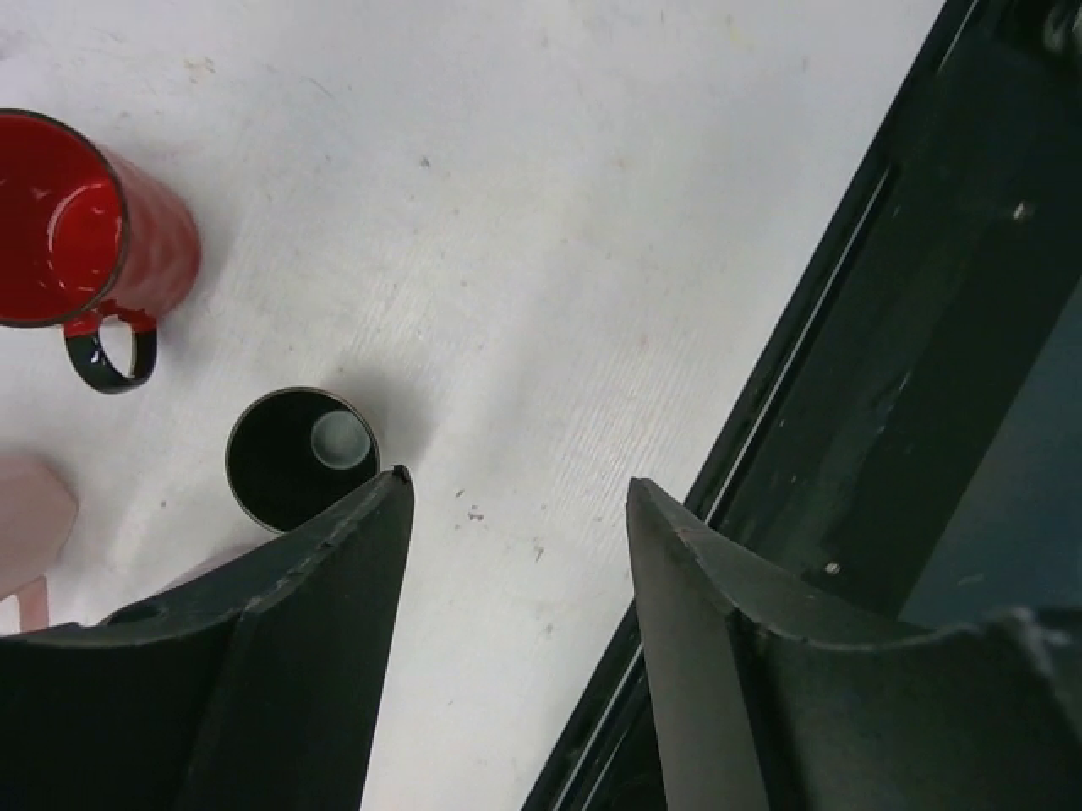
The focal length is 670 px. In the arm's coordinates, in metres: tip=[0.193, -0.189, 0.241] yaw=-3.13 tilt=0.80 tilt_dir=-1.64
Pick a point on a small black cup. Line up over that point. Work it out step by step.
Small black cup: at (296, 458)
Where the gripper would land: (502, 405)
Error right in the image ≈ -0.107 m
Error up in the image ≈ -0.026 m
Image right, in the arm's axes = (cos(yaw), sin(yaw)) = (cos(-3.13), sin(-3.13)) = (-1.000, -0.012)
Image up, in the arm's axes = (-sin(yaw), cos(yaw)) = (0.012, -1.000)
Move = error right × image right + error up × image up = -0.107 × (-1.000, -0.012) + (-0.026) × (0.012, -1.000) = (0.107, 0.027) m
New position = tip + move = (0.193, -0.189) + (0.107, 0.027) = (0.300, -0.162) m
Distance to move = √(0.107² + 0.027²) = 0.110 m
Lined up to begin with (within 0.02 m)? 0.110 ≥ 0.02, so no
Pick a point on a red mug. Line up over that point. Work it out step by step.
Red mug: at (85, 222)
Where the gripper would land: (502, 405)
Error right in the image ≈ -0.220 m
Error up in the image ≈ 0.098 m
Image right, in the arm's axes = (cos(yaw), sin(yaw)) = (cos(-3.13), sin(-3.13)) = (-1.000, -0.012)
Image up, in the arm's axes = (-sin(yaw), cos(yaw)) = (0.012, -1.000)
Move = error right × image right + error up × image up = -0.220 × (-1.000, -0.012) + 0.098 × (0.012, -1.000) = (0.221, -0.095) m
New position = tip + move = (0.193, -0.189) + (0.221, -0.095) = (0.414, -0.284) m
Distance to move = √(0.221² + (-0.095)²) = 0.241 m
Lined up to begin with (within 0.02 m)? 0.241 ≥ 0.02, so no
